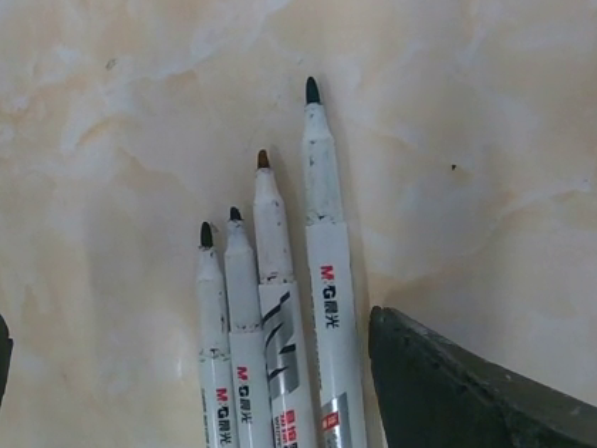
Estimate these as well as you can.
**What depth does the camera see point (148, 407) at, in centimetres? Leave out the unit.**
17.8

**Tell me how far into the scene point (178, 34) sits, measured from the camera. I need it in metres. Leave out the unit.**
0.169

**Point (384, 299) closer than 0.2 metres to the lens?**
Yes

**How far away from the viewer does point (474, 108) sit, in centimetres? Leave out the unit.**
14.8

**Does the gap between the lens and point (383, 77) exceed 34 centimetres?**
No

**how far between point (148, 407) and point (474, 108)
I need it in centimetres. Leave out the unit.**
12.0

